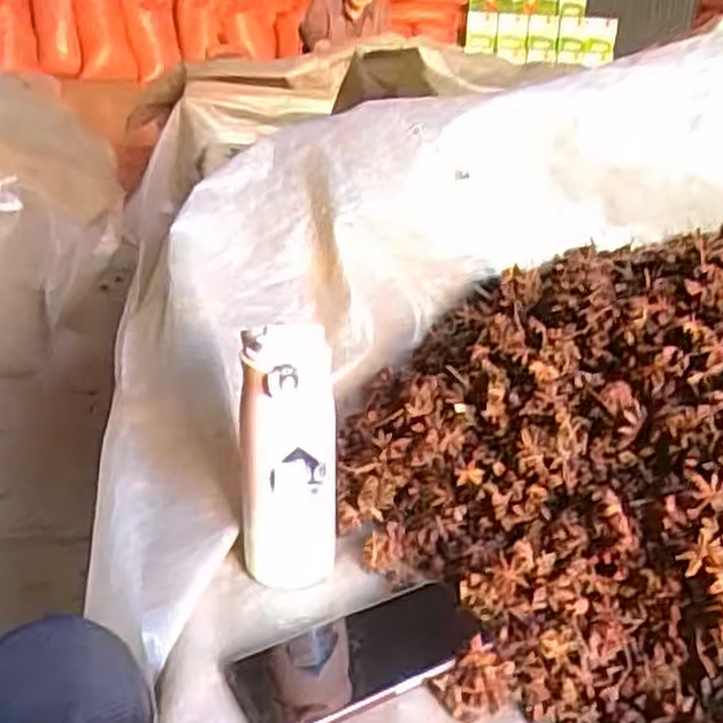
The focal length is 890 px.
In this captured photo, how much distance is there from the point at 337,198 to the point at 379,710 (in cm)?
54.7

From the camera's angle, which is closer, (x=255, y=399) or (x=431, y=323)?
(x=255, y=399)

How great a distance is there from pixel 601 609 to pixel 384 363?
397mm

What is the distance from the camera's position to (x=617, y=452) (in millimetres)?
649

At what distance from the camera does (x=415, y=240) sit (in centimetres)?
94.8

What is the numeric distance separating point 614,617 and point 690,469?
0.370 feet

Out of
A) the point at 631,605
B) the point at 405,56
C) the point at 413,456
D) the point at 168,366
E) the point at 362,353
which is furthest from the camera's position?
the point at 405,56

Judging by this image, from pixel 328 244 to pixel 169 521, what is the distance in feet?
1.13

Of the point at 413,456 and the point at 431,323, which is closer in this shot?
the point at 413,456

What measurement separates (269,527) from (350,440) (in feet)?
0.58

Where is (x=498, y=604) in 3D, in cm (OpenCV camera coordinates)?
(9.7, 17.2, 62.2)

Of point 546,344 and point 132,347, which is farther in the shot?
point 132,347

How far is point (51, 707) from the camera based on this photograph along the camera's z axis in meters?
0.45

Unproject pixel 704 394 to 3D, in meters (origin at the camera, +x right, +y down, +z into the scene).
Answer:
(0.249, 0.024, 0.639)

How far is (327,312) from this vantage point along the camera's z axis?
0.91 metres

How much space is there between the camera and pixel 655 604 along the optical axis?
0.58 metres

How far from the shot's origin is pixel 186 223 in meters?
0.92

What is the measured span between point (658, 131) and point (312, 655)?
2.128 feet

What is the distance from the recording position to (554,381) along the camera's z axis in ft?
2.37

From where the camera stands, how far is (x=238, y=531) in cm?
68.2

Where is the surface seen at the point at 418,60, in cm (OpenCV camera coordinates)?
(7.2, -37.7, 112.7)

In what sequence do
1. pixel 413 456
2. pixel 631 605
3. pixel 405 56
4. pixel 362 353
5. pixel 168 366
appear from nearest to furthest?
pixel 631 605
pixel 413 456
pixel 168 366
pixel 362 353
pixel 405 56

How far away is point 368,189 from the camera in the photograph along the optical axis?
92.8cm
